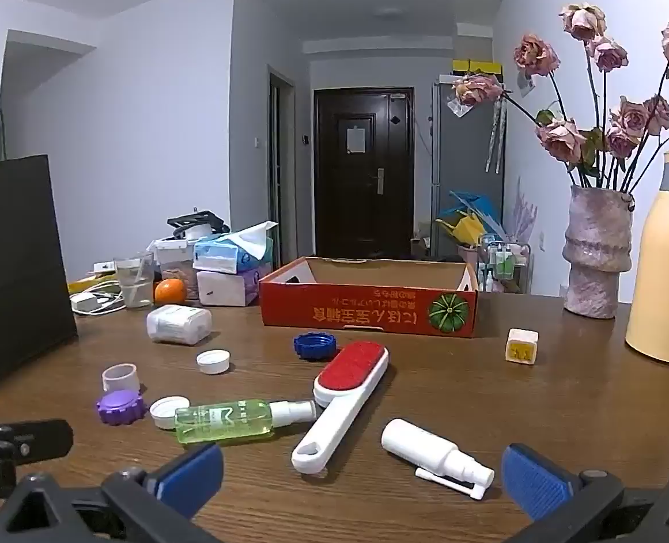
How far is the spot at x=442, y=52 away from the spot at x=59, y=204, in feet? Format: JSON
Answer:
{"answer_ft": 14.1}
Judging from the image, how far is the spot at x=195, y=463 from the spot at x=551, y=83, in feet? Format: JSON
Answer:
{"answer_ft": 7.2}
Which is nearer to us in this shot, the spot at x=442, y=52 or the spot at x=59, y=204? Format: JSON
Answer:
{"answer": "spot at x=59, y=204"}
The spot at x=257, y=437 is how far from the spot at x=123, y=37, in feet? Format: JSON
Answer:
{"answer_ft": 12.6}
